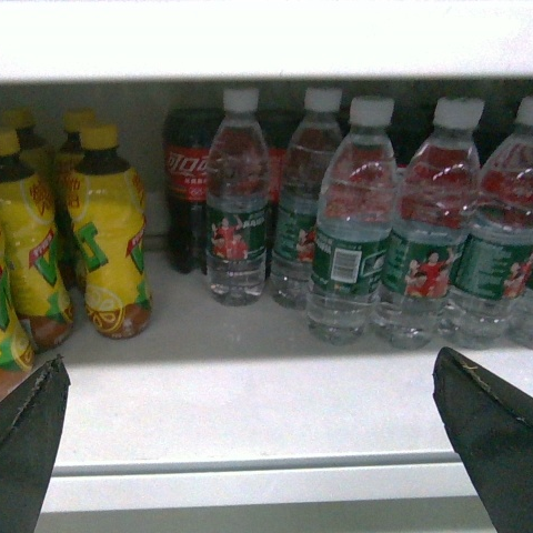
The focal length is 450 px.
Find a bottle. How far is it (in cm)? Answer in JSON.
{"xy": [356, 200], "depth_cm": 36.4}
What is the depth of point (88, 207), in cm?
35.9
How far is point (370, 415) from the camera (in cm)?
36.1
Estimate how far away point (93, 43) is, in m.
0.170
